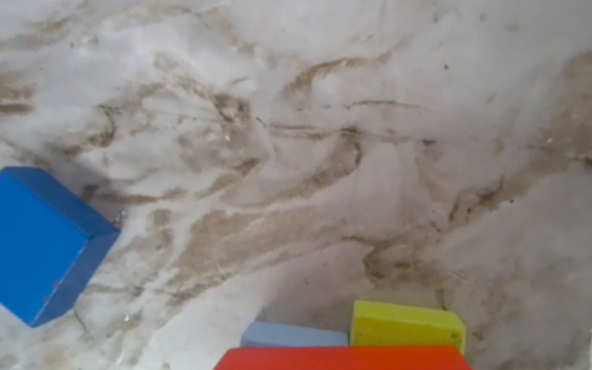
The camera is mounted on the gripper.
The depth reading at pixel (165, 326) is 13.2 centimetres.
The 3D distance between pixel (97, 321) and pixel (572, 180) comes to 14.6 centimetres.
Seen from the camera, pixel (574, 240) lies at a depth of 11.5 centimetres.
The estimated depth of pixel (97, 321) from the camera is 13.5 centimetres.
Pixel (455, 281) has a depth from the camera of 12.0 centimetres.
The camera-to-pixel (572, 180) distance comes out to 11.5 centimetres.
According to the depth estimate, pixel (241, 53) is 12.9 centimetres from the camera.
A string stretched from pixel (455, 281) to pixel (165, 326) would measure 8.8 centimetres.
